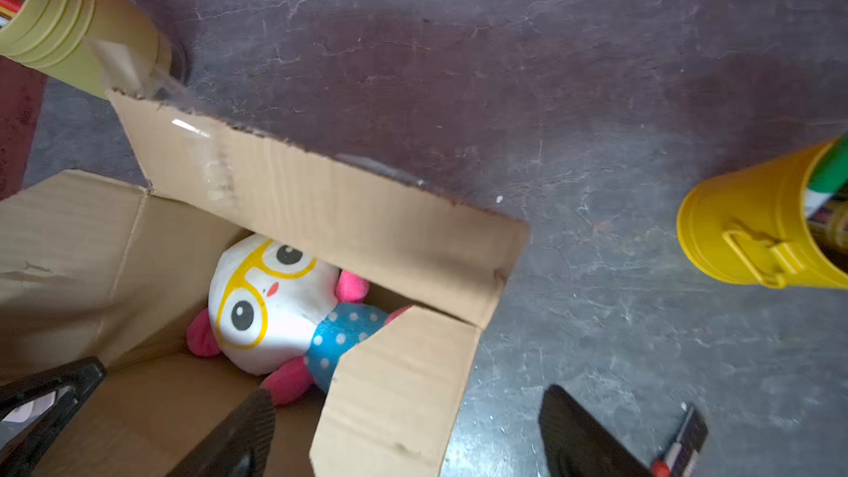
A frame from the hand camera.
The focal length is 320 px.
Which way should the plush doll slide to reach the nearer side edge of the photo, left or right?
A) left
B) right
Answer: A
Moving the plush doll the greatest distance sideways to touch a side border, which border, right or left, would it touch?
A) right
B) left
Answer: A
